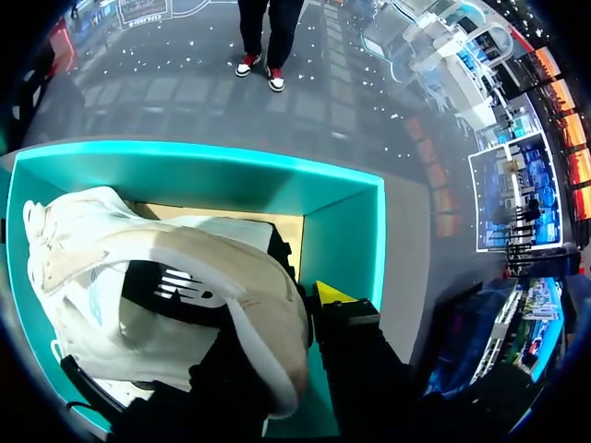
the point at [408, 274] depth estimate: 0.308 metres
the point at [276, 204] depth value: 0.179 metres
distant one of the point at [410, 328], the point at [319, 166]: the point at [410, 328]
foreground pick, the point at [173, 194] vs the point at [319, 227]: the point at [173, 194]
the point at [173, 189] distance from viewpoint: 0.132 metres
